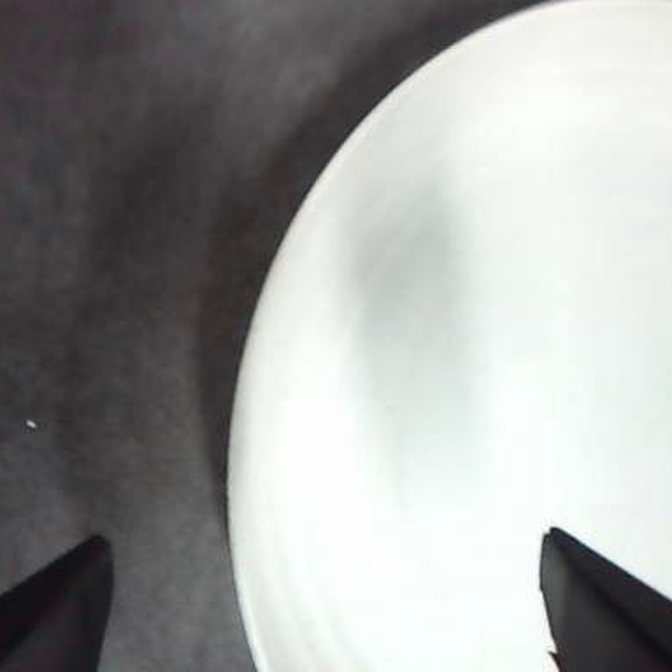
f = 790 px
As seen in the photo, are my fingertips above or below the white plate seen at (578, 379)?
Below

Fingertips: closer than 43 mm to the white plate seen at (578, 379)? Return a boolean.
False

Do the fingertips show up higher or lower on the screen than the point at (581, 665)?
Higher

